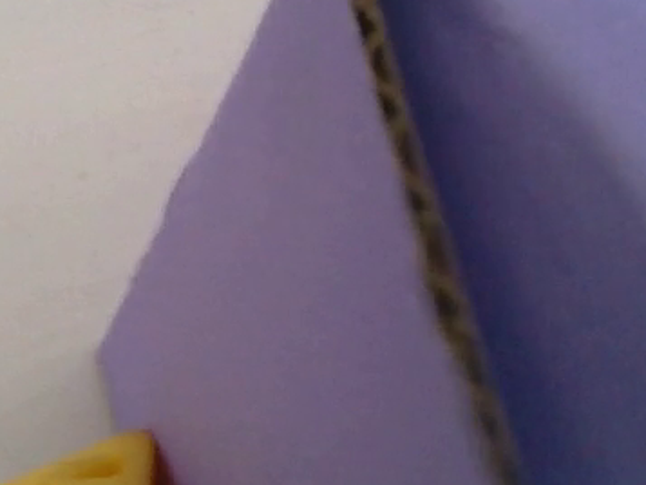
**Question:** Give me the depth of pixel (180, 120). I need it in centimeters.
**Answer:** 13.8 cm.

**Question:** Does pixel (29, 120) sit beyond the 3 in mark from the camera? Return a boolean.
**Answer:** True

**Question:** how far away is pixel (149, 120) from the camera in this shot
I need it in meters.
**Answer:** 0.135 m.

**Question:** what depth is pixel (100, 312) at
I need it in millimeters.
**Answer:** 121 mm.

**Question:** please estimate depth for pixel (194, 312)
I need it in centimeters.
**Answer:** 8.3 cm.

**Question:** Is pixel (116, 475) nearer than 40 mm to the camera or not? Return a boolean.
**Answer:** False

